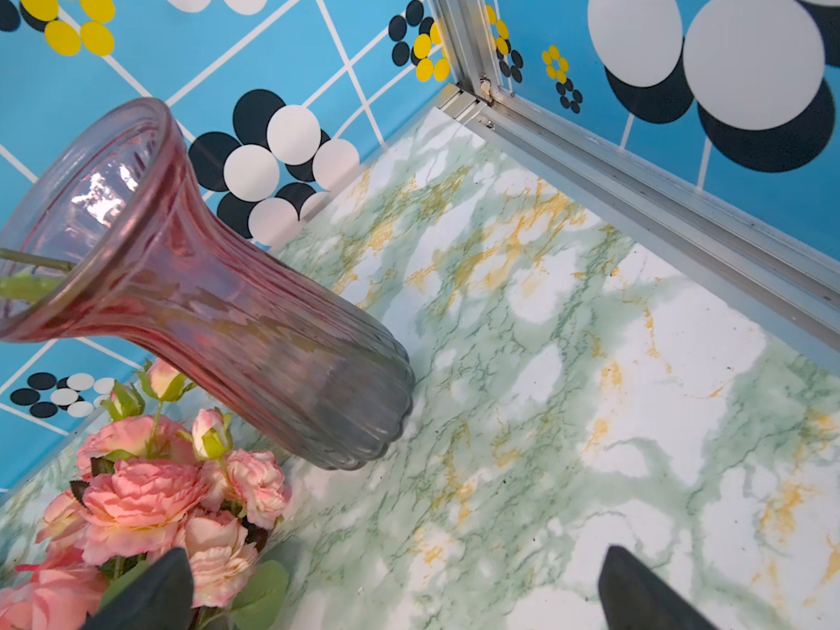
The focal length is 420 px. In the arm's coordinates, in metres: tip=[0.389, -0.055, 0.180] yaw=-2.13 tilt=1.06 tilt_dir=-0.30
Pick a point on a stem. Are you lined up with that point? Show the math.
Stem: at (1, 253)
Spot straight below the gripper: (516, 591)
Offset right in the picture ~ -0.146 m
Offset up in the picture ~ 0.102 m
Picture right, in the arm's axes = (cos(yaw), sin(yaw)) = (cos(-2.13), sin(-2.13)) = (-0.531, -0.848)
Picture up, in the arm's axes = (-sin(yaw), cos(yaw)) = (0.848, -0.531)
Move = offset right * picture right + offset up * picture up = -0.146 * (-0.531, -0.848) + 0.102 * (0.848, -0.531) = (0.164, 0.070) m
New position = tip + move = (0.389, -0.055) + (0.164, 0.070) = (0.553, 0.015) m
Length of the move = sqrt(0.164**2 + 0.070**2) = 0.178 m
Lined up (within 0.02 m)? 0.178 >= 0.02, so no
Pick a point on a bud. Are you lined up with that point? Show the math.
Bud: at (209, 430)
Spot straight below the gripper: (516, 591)
Offset right in the picture ~ -0.176 m
Offset up in the picture ~ 0.085 m
Picture right, in the arm's axes = (cos(yaw), sin(yaw)) = (cos(-2.13), sin(-2.13)) = (-0.531, -0.848)
Picture up, in the arm's axes = (-sin(yaw), cos(yaw)) = (0.848, -0.531)
Move = offset right * picture right + offset up * picture up = -0.176 * (-0.531, -0.848) + 0.085 * (0.848, -0.531) = (0.166, 0.104) m
New position = tip + move = (0.389, -0.055) + (0.166, 0.104) = (0.555, 0.049) m
Length of the move = sqrt(0.166**2 + 0.104**2) = 0.196 m
Lined up (within 0.02 m)? 0.196 >= 0.02, so no
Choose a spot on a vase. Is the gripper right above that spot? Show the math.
Vase: at (171, 284)
Spot straight below the gripper: (516, 591)
Offset right in the picture ~ -0.080 m
Offset up in the picture ~ 0.088 m
Picture right, in the arm's axes = (cos(yaw), sin(yaw)) = (cos(-2.13), sin(-2.13)) = (-0.531, -0.848)
Picture up, in the arm's axes = (-sin(yaw), cos(yaw)) = (0.848, -0.531)
Move = offset right * picture right + offset up * picture up = -0.080 * (-0.531, -0.848) + 0.088 * (0.848, -0.531) = (0.117, 0.021) m
New position = tip + move = (0.389, -0.055) + (0.117, 0.021) = (0.506, -0.034) m
Length of the move = sqrt(0.117**2 + 0.021**2) = 0.119 m
Lined up (within 0.02 m)? 0.119 >= 0.02, so no
